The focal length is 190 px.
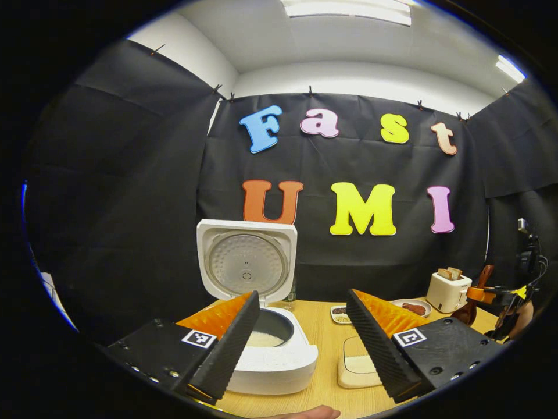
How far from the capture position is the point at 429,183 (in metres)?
0.764

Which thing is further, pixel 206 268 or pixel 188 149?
pixel 188 149

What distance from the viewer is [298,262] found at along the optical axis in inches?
34.15

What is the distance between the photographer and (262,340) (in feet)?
1.162

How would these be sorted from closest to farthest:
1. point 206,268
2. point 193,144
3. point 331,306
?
point 206,268 → point 331,306 → point 193,144

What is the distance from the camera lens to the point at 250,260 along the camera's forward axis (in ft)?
1.332

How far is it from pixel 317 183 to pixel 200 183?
63.3 cm

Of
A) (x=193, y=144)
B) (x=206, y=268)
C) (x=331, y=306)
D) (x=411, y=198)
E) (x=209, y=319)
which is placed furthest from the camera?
(x=193, y=144)

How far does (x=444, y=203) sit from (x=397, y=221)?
1.092 ft

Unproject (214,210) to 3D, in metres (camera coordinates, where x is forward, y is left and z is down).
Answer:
(0.949, 0.348, 0.008)

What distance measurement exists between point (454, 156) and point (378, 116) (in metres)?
0.579

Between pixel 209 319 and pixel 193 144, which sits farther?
pixel 193 144

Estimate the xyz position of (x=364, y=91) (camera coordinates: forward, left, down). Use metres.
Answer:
(1.014, -0.598, -1.031)

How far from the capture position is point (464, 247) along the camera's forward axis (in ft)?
2.093

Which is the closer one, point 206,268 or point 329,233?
point 206,268

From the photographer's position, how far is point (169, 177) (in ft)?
2.548

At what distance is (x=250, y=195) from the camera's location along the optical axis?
37.83 inches

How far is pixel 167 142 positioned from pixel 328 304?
44.68 inches

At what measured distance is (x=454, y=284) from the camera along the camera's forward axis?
37.7 cm

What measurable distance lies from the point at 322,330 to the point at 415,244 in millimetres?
671

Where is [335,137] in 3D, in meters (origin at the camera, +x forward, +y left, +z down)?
(0.920, -0.301, -0.460)

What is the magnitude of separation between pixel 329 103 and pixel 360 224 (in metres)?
0.849

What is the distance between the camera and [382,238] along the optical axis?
802 mm
